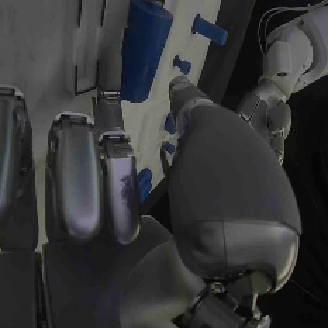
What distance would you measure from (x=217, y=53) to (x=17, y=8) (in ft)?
1.260

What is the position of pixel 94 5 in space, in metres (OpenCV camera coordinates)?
(-0.039, -0.073, 0.088)

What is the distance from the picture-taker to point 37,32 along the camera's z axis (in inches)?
3.03

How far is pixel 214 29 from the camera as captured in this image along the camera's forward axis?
196mm

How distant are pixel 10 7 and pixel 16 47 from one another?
0.059ft

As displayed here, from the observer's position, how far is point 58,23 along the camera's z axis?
0.278 ft

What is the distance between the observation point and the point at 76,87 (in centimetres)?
10.9

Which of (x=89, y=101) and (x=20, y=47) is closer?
(x=20, y=47)

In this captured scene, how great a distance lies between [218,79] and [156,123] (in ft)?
1.014

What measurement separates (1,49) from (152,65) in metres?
0.101

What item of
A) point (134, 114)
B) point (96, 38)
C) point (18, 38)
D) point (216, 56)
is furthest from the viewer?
point (216, 56)

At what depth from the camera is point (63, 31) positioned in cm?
9.0

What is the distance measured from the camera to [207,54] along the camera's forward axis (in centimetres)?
31.8

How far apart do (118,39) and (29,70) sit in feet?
0.206

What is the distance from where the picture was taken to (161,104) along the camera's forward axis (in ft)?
0.801

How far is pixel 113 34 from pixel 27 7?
0.190ft

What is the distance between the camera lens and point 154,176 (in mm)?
384

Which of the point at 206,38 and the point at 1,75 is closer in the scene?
the point at 1,75

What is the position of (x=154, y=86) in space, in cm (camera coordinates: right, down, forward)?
(-1.0, -7.0, 20.6)

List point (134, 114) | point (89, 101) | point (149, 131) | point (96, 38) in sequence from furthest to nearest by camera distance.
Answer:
point (149, 131), point (134, 114), point (89, 101), point (96, 38)

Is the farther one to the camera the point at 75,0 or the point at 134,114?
the point at 134,114

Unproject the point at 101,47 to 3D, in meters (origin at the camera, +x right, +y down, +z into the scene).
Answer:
(-0.040, -0.061, 0.109)

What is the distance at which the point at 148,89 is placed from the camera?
0.145m
